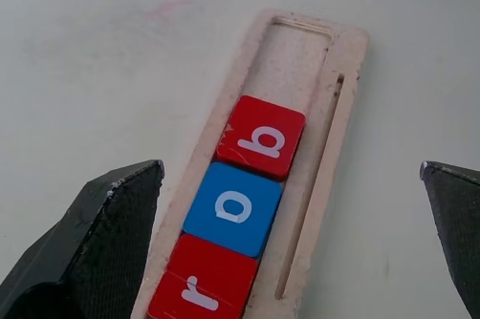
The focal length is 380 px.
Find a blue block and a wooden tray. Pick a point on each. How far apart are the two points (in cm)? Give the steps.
Blue block: at (232, 211), depth ≈ 14.4 cm
Wooden tray: at (298, 62), depth ≈ 18.4 cm
Gap across the image ≈ 7.2 cm
Depth gap = 18.4 - 14.4 = 4.0 cm
Total distance = √(gap across the image² + depth gap²) = √(7.2² + 4.0²) = 8.2 cm
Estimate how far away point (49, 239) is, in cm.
6.4
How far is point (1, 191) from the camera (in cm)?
15.4
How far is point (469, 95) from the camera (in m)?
0.179
